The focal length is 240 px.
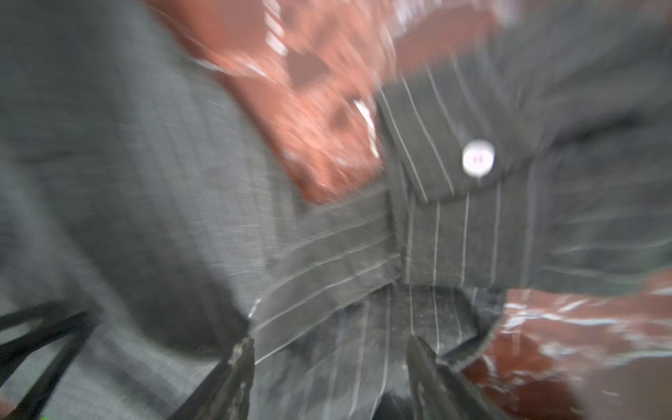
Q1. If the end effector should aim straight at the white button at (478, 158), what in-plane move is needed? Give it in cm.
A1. right: 7.1 centimeters, up: 5.9 centimeters

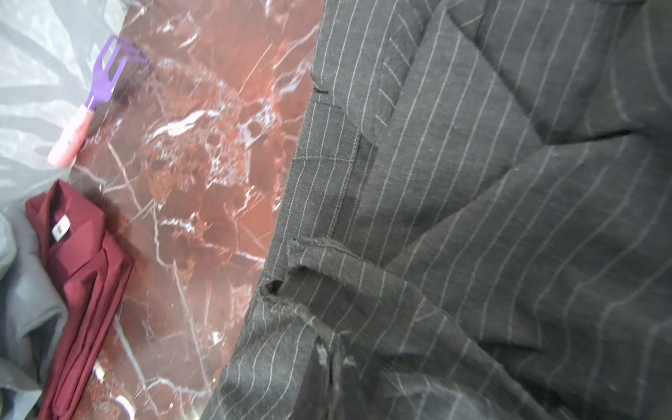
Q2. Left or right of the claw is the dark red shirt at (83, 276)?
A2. left

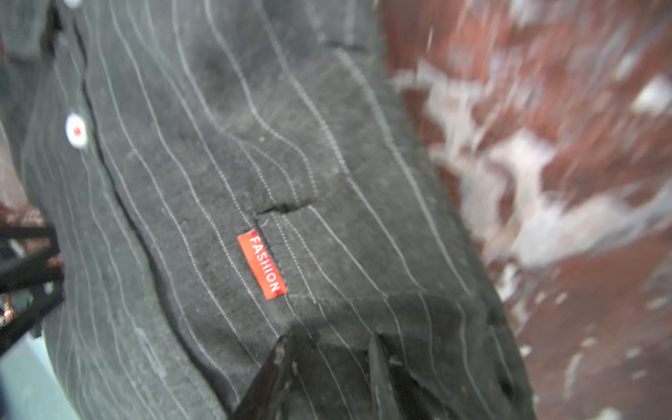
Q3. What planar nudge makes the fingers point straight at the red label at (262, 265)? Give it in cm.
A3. left: 2.6 centimeters, up: 2.4 centimeters

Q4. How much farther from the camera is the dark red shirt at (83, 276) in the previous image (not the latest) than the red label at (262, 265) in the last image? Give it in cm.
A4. 15.9 centimeters

